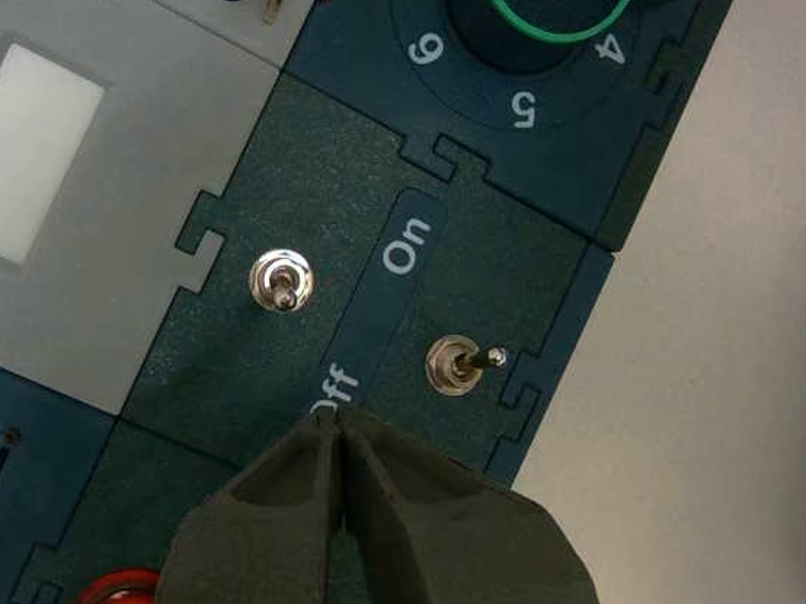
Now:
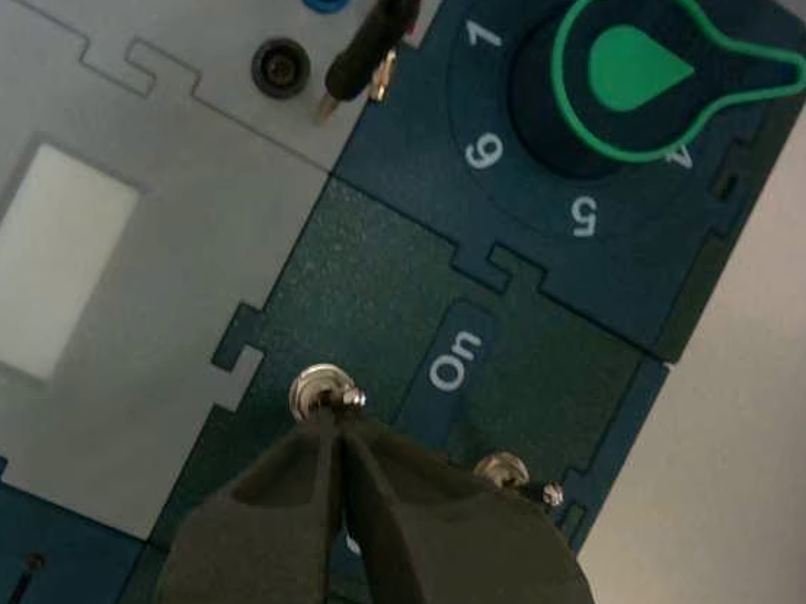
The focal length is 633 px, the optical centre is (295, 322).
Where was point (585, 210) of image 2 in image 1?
[525, 103]
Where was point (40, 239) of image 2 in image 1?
[12, 130]
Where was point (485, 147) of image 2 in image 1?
[426, 45]
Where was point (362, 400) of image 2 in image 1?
[319, 284]
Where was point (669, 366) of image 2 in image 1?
[614, 253]
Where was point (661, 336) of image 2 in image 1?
[603, 225]
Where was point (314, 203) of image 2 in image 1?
[267, 96]
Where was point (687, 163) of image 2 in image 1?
[620, 59]
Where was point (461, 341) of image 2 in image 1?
[412, 227]
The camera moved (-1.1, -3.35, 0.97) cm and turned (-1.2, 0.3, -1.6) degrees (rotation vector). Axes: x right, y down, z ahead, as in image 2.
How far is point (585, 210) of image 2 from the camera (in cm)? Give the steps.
Match in image 1: (525, 103)
Lens distortion: small
Without the rotation = (525, 103) rotated by (1.2, -0.3, 1.6) degrees = (529, 95)
Shift in y = 95 - 210 = -115 px
Pixels from centre = 95 - 322 = -227 px
Depth = (focal length × move down - pixels from centre × move ahead) / shift = (633 × (-3.35) - (-227) × 0.97) / (-115) = (-2120.55 - (-220.19)) / (-115) = -1900.36 / (-115) = 16.5 cm
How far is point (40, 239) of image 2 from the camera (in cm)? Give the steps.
Match in image 1: (12, 130)
Lens distortion: small
Without the rotation = (12, 130) rotated by (1.2, -0.3, 1.6) degrees = (12, 107)
Shift in y = 107 - 239 = -132 px
Pixels from centre = 107 - 322 = -215 px
Depth = (focal length × move down - pixels from centre × move ahead) / shift = (633 × (-3.35) - (-215) × 0.97) / (-132) = (-2120.55 - (-208.55)) / (-132) = -1912 / (-132) = 14.5 cm
